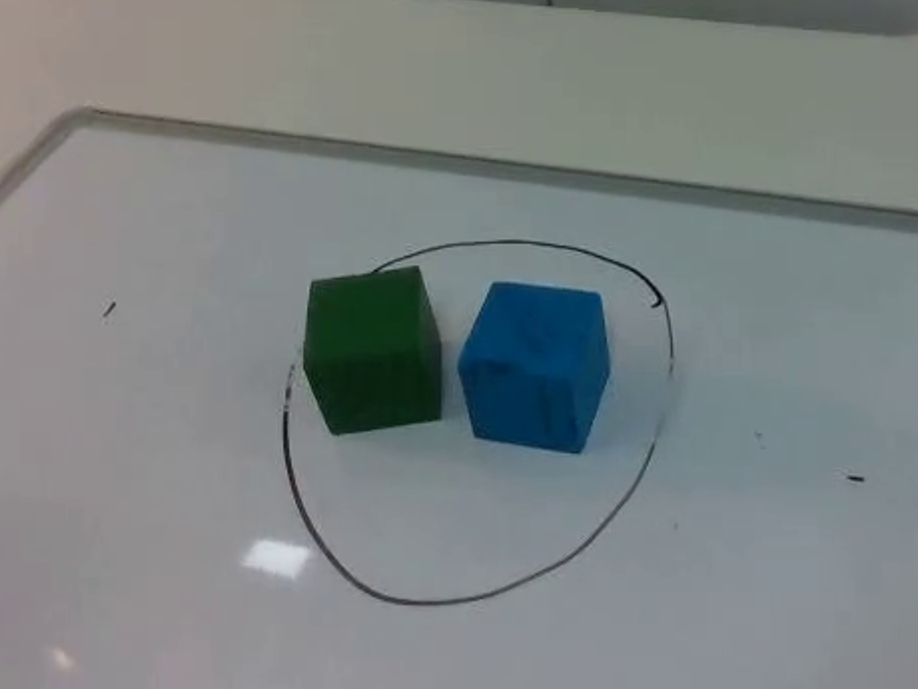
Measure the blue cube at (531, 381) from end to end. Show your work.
Real size ≈ 6.8 cm
Endpoints: (524, 443), (543, 287)
Size in the image = √((543 − 524)² + (443 − 287)²) = 157 px
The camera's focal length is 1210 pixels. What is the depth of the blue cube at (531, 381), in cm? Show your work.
Depth = focal length × real size ÷ size in the image = 1210 × 6.8 ÷ 157 = 52.4 cm
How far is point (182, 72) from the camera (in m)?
0.768
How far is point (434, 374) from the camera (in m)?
0.538
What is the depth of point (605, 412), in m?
0.537
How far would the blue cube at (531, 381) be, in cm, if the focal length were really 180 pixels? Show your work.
Depth = focal length × real size ÷ size in the image = 180 × 6.8 ÷ 157 = 7.8 cm
